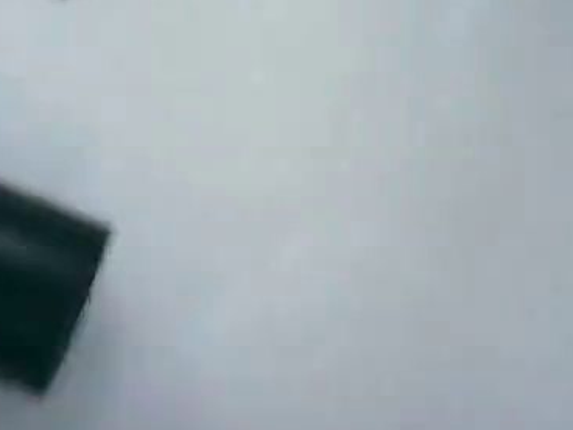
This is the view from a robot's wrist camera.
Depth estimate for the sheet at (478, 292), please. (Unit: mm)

213 millimetres.

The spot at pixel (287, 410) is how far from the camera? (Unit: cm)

22.2 centimetres.

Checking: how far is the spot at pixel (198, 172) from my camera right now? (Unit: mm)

197 millimetres.

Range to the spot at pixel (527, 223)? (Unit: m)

0.207 metres.

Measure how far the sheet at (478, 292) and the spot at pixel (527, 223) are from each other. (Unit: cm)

2.5 centimetres.

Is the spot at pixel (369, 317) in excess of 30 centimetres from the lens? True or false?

False.

